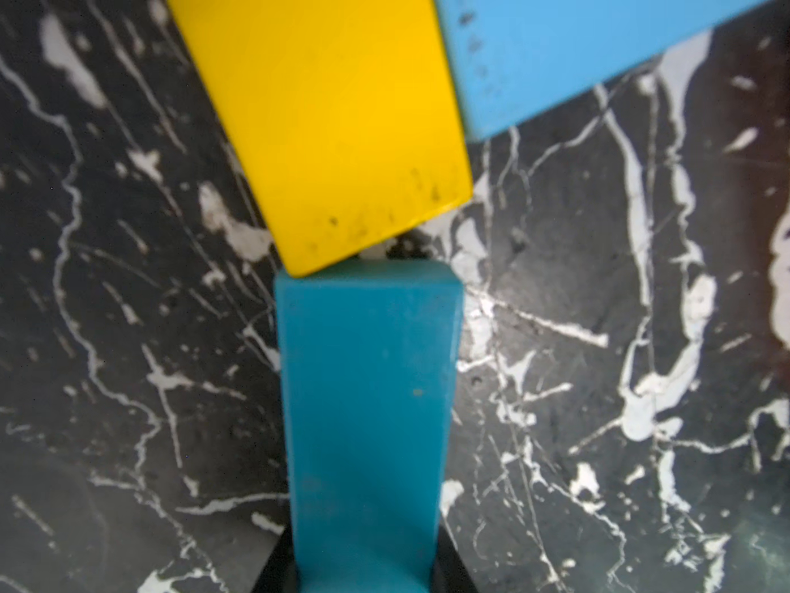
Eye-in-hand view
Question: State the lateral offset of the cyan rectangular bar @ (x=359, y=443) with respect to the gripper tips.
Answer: Left: 0.1 centimetres.

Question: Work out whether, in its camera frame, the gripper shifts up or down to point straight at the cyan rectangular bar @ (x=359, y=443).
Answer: Up.

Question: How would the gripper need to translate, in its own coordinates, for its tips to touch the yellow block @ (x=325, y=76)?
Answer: Left: 0.5 centimetres, up: 9.3 centimetres, back: 0.8 centimetres.

